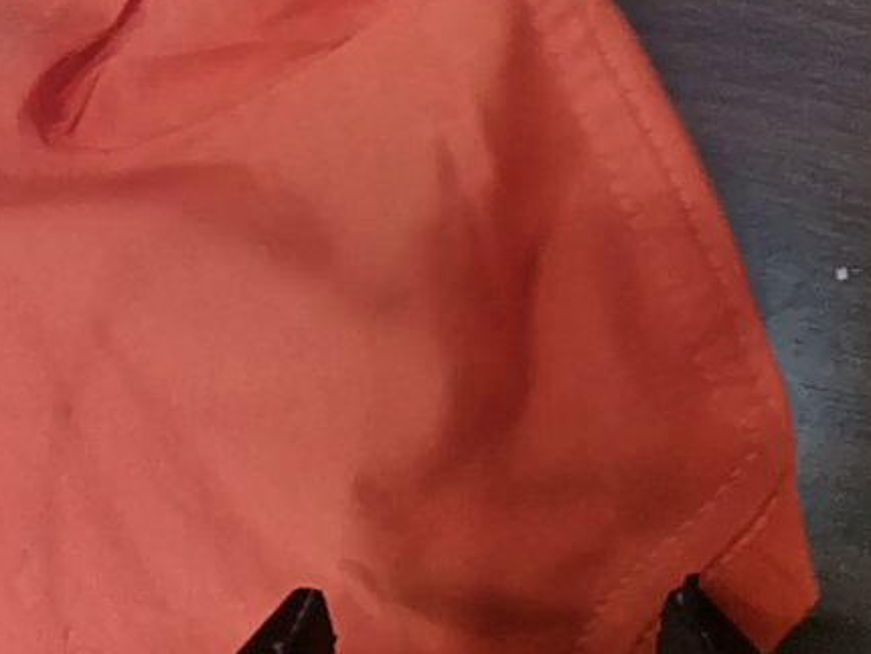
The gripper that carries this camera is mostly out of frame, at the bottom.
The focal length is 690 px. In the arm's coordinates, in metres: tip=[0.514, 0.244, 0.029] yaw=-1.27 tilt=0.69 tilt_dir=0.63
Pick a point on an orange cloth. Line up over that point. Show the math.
Orange cloth: pixel (278, 239)
Spot straight below the gripper: (509, 613)
Error right in the image ~ -0.042 m
Error up in the image ~ 0.065 m
Image right, in the arm's axes = (cos(yaw), sin(yaw)) = (cos(-1.27), sin(-1.27)) = (0.296, -0.955)
Image up, in the arm's axes = (-sin(yaw), cos(yaw)) = (0.955, 0.296)
Move = error right * image right + error up * image up = -0.042 * (0.296, -0.955) + 0.065 * (0.955, 0.296) = (0.050, 0.059) m
Goal = tip + move = (0.514, 0.244) + (0.050, 0.059) = (0.564, 0.303) m
Length of the move = sqrt(0.050**2 + 0.059**2) = 0.077 m
Lined up to begin with (within 0.02 m)? 0.077 >= 0.02, so no
